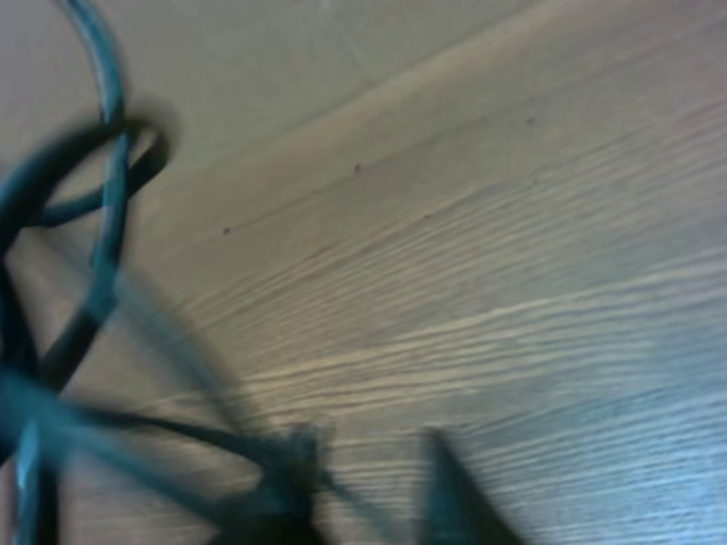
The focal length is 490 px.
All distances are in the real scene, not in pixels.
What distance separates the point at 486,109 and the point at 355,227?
0.167 m

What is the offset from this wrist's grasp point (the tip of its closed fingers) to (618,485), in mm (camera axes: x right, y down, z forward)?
(119, 68, 135)

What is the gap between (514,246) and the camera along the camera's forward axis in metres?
0.347

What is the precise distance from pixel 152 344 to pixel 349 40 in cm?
40.9

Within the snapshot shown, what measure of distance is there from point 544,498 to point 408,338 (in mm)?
139

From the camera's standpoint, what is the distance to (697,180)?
11.79 inches

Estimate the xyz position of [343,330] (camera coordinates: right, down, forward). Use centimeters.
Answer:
(-1.6, 4.6, 39.0)

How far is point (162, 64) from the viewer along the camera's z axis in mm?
616

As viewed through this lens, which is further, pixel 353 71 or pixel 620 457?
pixel 353 71

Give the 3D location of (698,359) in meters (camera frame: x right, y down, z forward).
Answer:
(0.170, 0.044, 0.242)

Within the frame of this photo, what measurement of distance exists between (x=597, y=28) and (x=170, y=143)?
55.9cm

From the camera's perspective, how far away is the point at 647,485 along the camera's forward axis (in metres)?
0.224

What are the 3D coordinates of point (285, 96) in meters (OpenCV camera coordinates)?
(-0.100, -0.228, 0.636)

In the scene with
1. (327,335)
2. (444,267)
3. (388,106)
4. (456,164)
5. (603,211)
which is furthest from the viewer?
(388,106)

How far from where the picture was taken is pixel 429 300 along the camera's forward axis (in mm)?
360

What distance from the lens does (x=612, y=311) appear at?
0.281 m

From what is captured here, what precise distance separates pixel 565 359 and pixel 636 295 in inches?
2.18

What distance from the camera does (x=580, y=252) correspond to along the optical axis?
31.5cm

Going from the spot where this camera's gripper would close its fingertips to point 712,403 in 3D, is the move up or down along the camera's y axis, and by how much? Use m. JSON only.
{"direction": "down", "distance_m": 0.028}

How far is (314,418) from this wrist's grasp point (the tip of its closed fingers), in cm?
27.1

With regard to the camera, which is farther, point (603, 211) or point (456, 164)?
point (456, 164)

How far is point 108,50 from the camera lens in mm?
609

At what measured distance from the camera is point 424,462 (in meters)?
0.290

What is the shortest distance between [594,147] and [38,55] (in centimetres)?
66.0

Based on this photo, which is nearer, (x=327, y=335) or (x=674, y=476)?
(x=674, y=476)

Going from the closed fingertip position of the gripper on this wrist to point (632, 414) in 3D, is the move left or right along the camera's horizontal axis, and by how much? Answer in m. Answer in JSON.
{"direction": "right", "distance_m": 0.134}

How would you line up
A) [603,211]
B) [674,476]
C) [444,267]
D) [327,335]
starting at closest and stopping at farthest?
1. [674,476]
2. [603,211]
3. [444,267]
4. [327,335]
